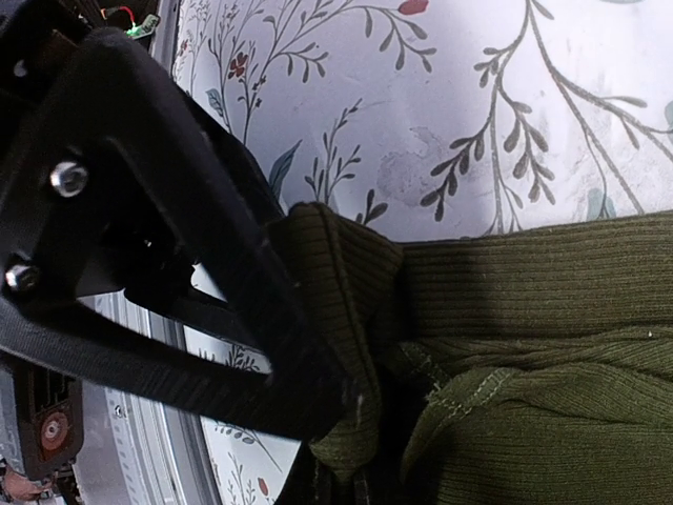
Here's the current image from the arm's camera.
Determine whether the spot at x=417, y=237 is positioned at a distance of less than 200mm from the camera.
A) Yes
B) No
Answer: A) Yes
Distance from the spot at x=207, y=306 to the spot at x=632, y=343?
A) 464mm
B) 231mm
C) 115mm
Answer: C) 115mm
What's the extra depth of the spot at x=318, y=160 beyond the spot at x=632, y=343?
A) 29mm
B) 131mm
C) 14mm
D) 62mm
Answer: D) 62mm
Can you tell how far the spot at x=545, y=217 is from the camera?
A) 48mm
B) 32mm
C) 74mm
Answer: C) 74mm
For this image, determine the depth of the spot at x=454, y=201.
A) 148mm
B) 89mm
Answer: B) 89mm
